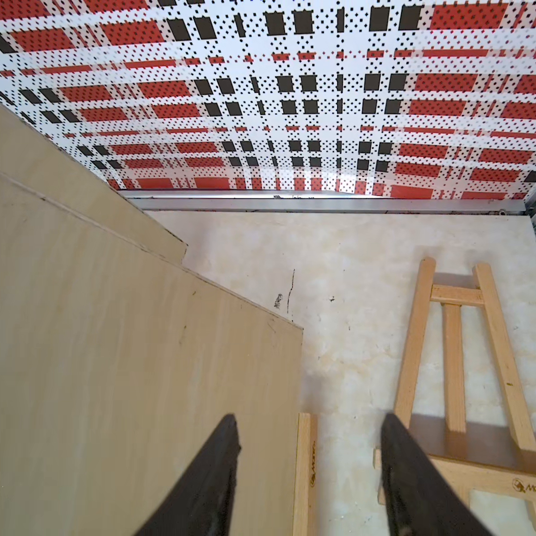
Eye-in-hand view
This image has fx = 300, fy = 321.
how far do the fingers have to go forward to get to the bare easel @ (456, 371)
Roughly is fine. 8 in
For alignment with the bare easel @ (456, 371), is a rightward move of the end effector required? Return a boolean. true
